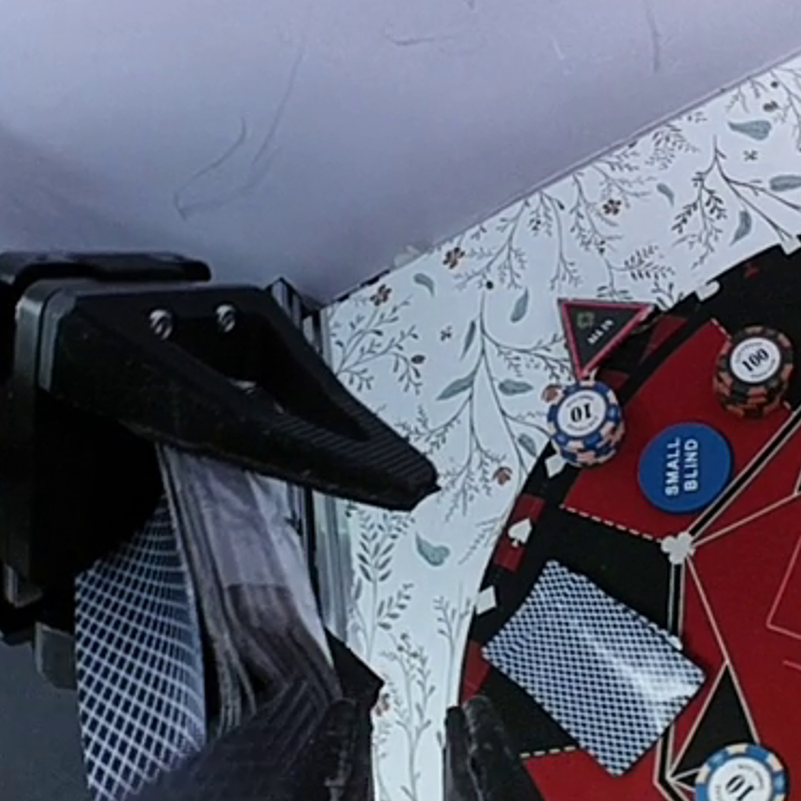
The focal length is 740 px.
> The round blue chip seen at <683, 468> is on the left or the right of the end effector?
right
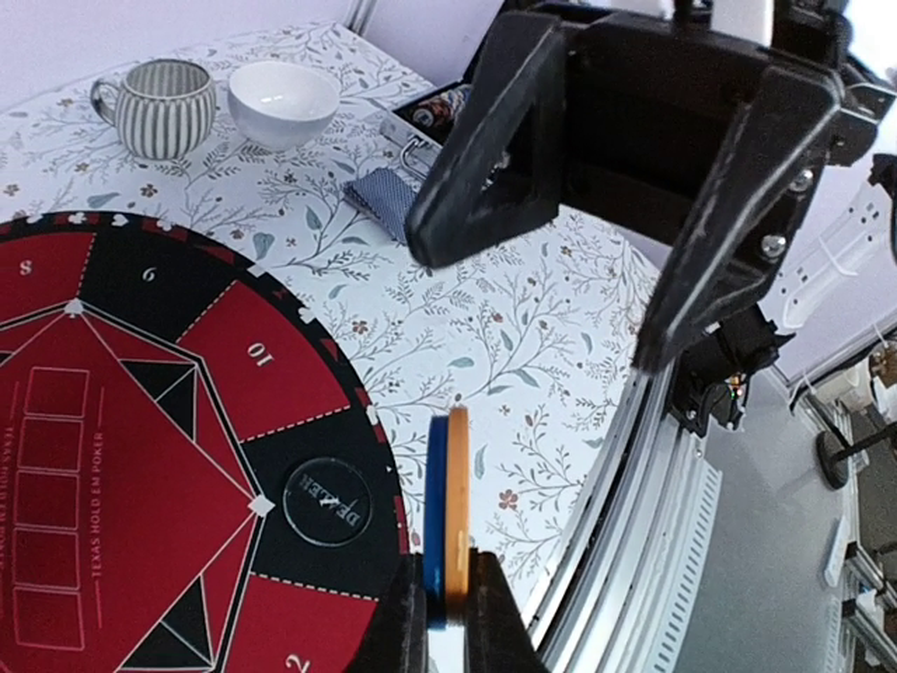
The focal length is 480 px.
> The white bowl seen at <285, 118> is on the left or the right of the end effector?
left
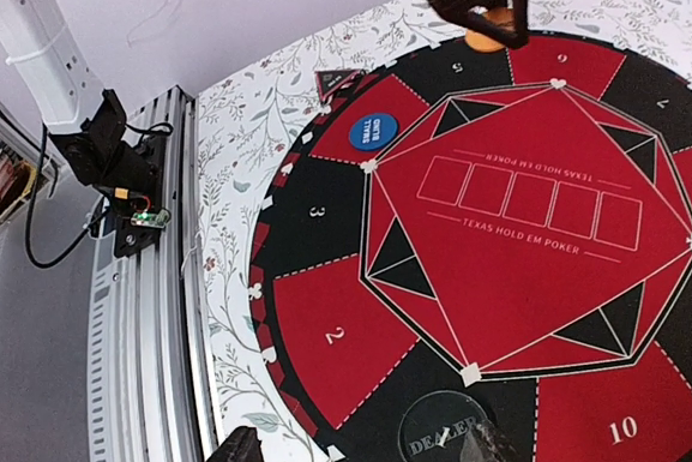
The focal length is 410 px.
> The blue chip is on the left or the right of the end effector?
right
